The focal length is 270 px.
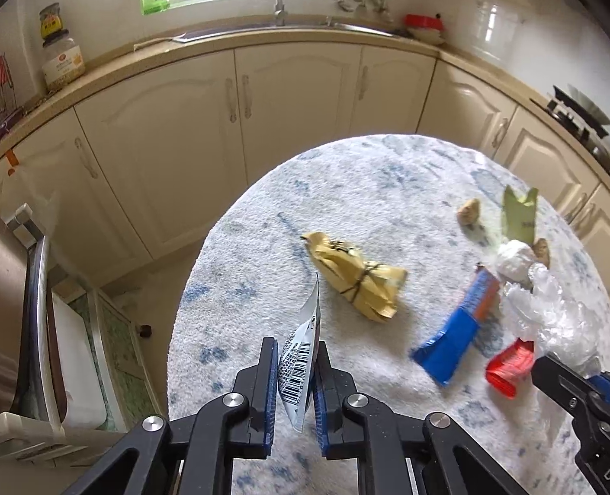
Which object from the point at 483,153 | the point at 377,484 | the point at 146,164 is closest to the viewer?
the point at 377,484

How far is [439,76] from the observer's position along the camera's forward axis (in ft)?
2.888

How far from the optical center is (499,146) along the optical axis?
2.608 ft

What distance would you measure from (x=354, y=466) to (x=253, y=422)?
0.318 ft

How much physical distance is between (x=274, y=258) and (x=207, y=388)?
10.3cm

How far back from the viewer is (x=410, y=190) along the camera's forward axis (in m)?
0.259

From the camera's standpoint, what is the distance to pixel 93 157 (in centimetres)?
52.1

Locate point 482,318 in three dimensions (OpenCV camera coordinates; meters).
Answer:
(0.129, 0.047, 0.159)

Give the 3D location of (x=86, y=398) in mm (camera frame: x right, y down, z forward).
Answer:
(-422, 277, 326)

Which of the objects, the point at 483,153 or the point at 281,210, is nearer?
the point at 281,210

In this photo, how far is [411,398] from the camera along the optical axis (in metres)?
0.138

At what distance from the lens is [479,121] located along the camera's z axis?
2.722 feet

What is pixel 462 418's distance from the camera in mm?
128

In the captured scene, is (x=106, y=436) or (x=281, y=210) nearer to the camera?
(x=281, y=210)

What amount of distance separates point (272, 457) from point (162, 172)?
2.575 ft

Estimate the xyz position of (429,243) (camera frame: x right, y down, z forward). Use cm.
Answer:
(10.8, -0.6, 21.6)

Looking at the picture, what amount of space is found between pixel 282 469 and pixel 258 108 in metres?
0.817

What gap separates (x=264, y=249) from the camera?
0.201 m

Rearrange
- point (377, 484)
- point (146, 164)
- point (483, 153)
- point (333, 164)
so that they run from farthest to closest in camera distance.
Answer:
1. point (483, 153)
2. point (146, 164)
3. point (333, 164)
4. point (377, 484)

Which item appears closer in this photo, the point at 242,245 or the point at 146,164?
the point at 242,245

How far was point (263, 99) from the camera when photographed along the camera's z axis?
701 mm

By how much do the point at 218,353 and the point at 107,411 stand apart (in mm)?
499

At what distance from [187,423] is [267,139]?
0.863 meters
